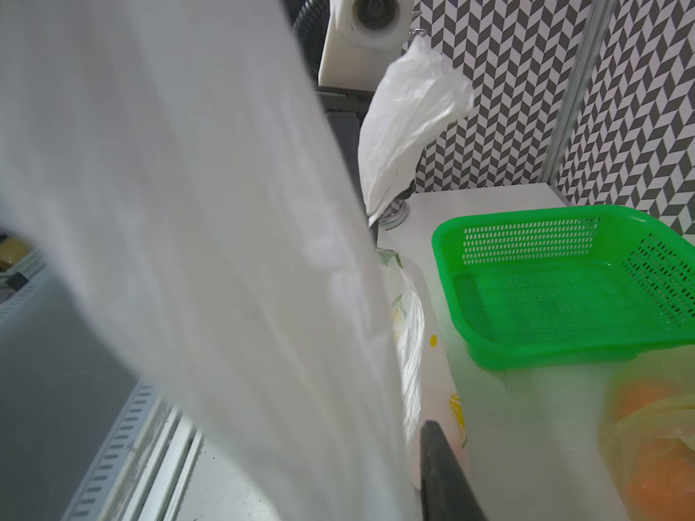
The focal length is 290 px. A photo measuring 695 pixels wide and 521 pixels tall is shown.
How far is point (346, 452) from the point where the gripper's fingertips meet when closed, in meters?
0.04

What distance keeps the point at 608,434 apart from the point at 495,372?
5.25 inches

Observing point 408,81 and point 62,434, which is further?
point 62,434

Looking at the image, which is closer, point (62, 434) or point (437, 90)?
point (437, 90)

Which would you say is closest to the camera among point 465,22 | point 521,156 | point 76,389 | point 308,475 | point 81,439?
point 308,475

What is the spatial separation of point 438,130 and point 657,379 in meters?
0.38

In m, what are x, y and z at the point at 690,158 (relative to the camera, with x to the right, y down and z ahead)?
(0.510, -0.143, 0.396)

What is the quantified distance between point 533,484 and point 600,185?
0.57 meters

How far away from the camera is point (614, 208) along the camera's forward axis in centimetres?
48.0

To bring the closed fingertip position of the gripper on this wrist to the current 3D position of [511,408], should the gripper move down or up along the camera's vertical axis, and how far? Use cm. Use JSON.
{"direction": "down", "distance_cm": 13.2}

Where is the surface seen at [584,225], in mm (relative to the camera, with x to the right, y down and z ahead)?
(434, -61, 502)

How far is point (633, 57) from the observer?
0.49m

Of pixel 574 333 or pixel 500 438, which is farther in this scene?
pixel 574 333

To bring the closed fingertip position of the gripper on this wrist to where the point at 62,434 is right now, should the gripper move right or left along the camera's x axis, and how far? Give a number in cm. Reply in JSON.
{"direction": "left", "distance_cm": 39.9}

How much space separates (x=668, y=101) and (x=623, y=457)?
50.6 cm

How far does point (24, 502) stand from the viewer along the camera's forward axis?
14.63 inches

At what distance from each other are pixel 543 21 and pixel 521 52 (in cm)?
5.6

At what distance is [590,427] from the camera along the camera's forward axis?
13.34 inches

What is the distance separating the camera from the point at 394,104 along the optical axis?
9.8 centimetres

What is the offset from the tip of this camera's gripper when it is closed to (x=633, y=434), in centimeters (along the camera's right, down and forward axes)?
(27.7, 10.8, 16.8)

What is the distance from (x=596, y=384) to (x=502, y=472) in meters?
0.19

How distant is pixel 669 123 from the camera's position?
0.43m

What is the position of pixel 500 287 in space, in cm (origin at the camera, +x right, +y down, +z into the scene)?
(28.5, 4.7, 51.6)

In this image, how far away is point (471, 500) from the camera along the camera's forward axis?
0.192 ft

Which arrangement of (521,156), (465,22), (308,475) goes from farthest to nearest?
(521,156)
(465,22)
(308,475)

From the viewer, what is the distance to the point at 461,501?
0.06 m

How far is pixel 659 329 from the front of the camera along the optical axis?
1.323 feet
